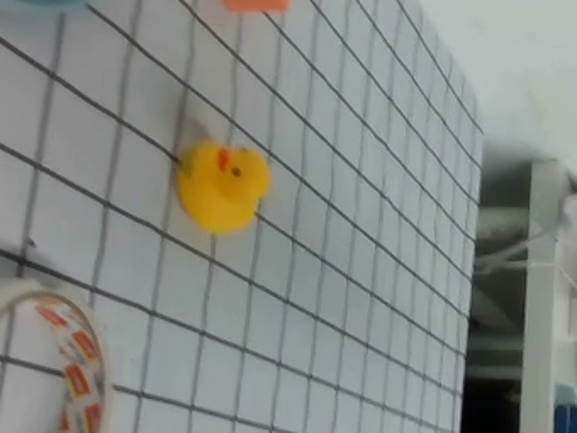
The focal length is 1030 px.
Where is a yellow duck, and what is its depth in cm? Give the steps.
Location: (223, 184)
Endpoints: (173, 177), (262, 199)
Size in the image = √((262 − 173)² + (199 − 177)²) = 92 px
True size ≈ 4.5 cm
Depth = focal length × true size / size in the image = 1030 × 4.5 / 92 = 50.4 cm
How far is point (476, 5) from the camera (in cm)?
86.9
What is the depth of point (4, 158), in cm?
40.5
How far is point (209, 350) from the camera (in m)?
0.551
